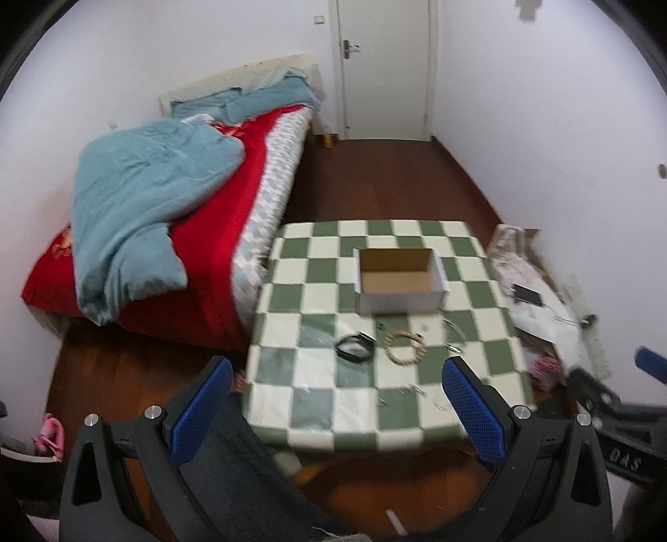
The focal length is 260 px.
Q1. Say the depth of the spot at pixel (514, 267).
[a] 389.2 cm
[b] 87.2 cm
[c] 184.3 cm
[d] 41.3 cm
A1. b

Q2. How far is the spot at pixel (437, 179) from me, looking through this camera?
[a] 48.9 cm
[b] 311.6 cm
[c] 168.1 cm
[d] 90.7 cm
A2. c

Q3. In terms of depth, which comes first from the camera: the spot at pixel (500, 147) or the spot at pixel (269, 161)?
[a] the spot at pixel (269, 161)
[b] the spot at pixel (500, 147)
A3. a

